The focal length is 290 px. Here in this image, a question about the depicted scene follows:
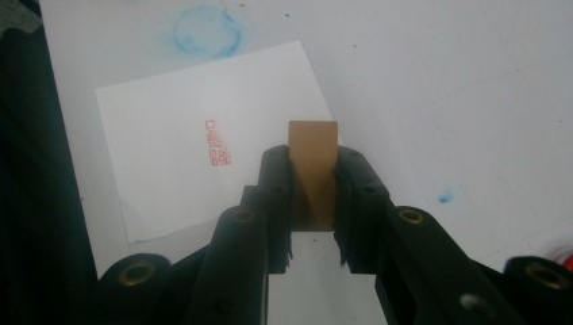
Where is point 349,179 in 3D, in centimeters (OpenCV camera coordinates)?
(1.8, 0.5, 8.3)

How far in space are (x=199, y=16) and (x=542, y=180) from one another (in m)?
0.29

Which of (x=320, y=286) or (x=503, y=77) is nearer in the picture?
(x=320, y=286)

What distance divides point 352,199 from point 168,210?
139 mm

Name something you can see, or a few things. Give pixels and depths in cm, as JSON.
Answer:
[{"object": "paper", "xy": [168, 136], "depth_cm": 19.3}, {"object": "tan wooden stamp block", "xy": [311, 153], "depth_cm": 9.3}]

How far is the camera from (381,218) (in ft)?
0.25

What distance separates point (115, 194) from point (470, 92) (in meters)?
0.27

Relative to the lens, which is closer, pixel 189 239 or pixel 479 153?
pixel 189 239

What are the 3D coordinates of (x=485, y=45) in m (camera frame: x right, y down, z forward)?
(0.171, -0.100, 0.249)

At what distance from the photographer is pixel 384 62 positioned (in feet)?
0.76

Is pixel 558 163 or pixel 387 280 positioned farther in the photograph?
pixel 558 163

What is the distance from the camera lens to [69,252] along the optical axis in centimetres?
17.2

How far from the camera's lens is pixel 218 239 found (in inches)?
2.55

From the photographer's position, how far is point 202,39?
21.5cm

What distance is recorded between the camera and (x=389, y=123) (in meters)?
0.22

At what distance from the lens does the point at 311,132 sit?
0.09 meters

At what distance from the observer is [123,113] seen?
0.19 metres

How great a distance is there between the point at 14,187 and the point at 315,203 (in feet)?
0.63
